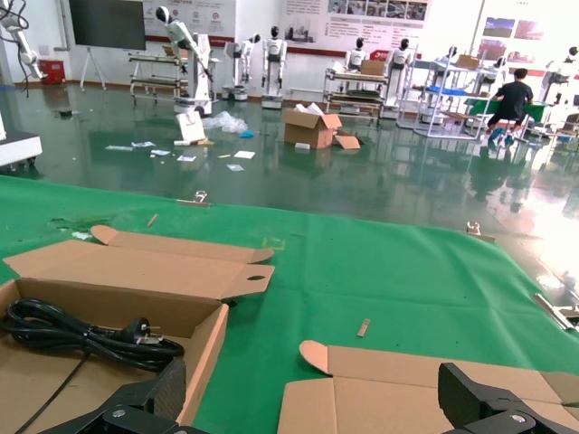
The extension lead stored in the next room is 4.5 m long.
From this vantage point, how far off is point (0, 86) (meters)? approximately 5.01m
What distance separates the holed lid seen at (136, 268) from the camera (meters)? approximately 0.47m
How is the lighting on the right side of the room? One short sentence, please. It is very bright, with the far right looking washed out.
What is the depth value of point (67, 66) (meters)? approximately 5.72m
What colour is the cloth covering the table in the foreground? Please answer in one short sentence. The cloth is green.
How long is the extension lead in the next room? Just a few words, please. 4.5 m long
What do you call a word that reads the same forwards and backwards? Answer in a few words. A palindrome
Could you estimate how far point (491, 182) is from the camera (meters)? approximately 3.57m
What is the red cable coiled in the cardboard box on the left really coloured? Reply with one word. Black
